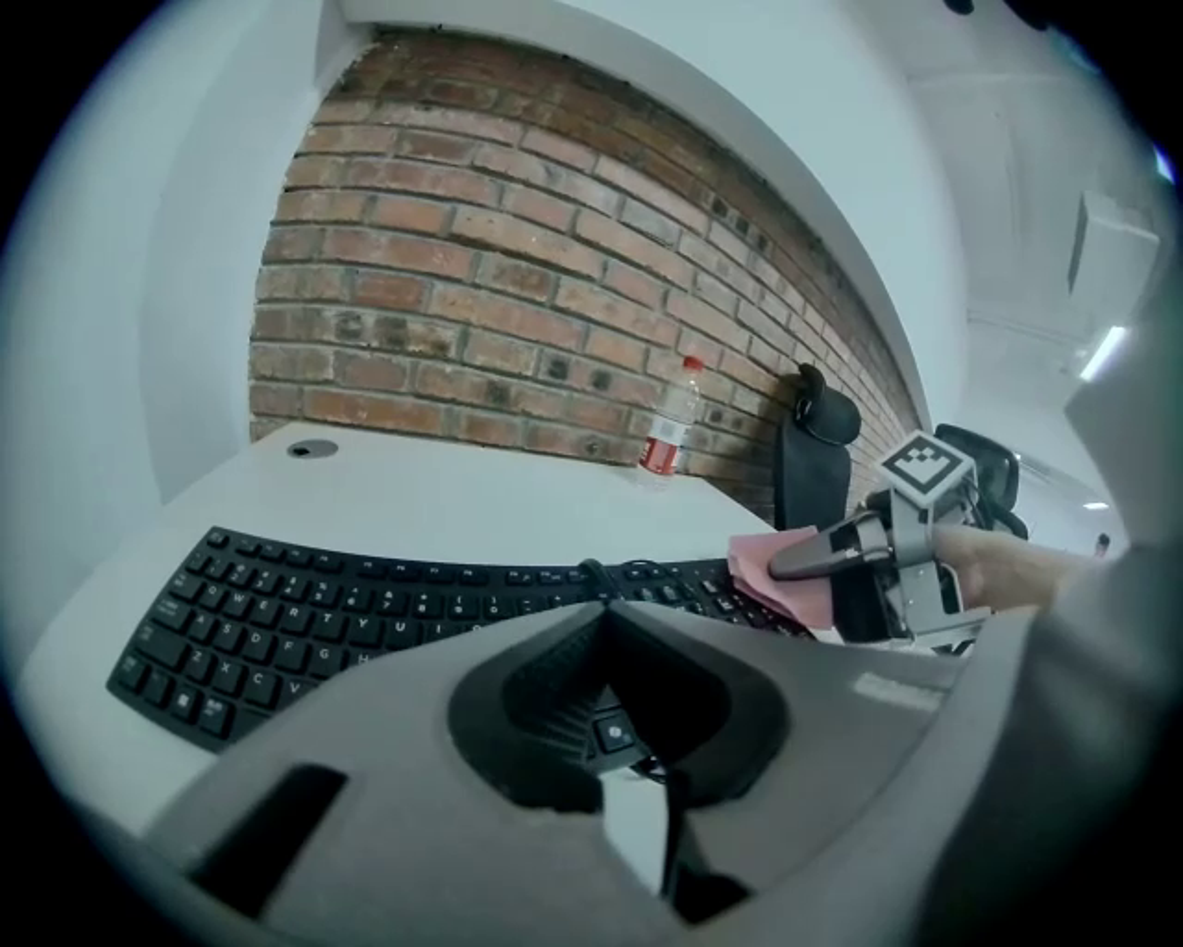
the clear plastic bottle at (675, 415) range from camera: 16 in
